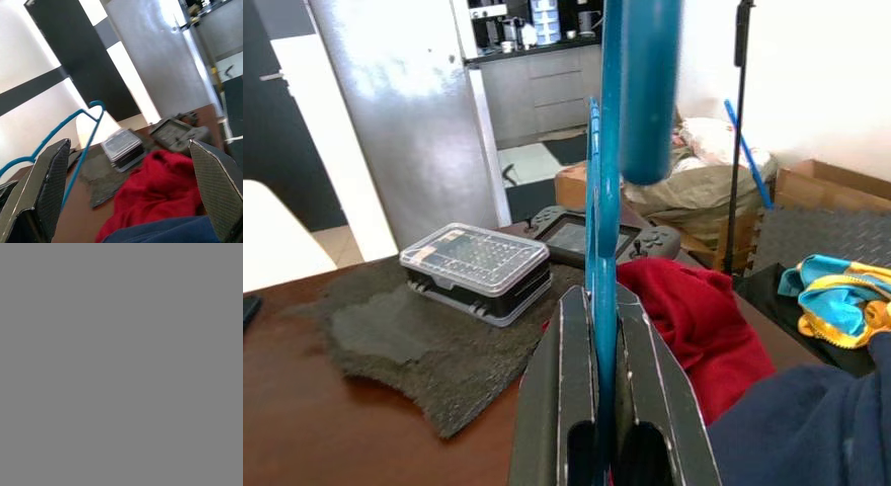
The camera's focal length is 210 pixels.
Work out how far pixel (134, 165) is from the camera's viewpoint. 50.2 cm
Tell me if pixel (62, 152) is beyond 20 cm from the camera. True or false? false
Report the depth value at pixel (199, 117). 58.8 cm
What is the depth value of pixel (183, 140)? 43.2 cm
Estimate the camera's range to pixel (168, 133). 52.3 cm
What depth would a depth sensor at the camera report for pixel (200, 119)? 57.6 cm
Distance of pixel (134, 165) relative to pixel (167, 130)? 12.5 cm
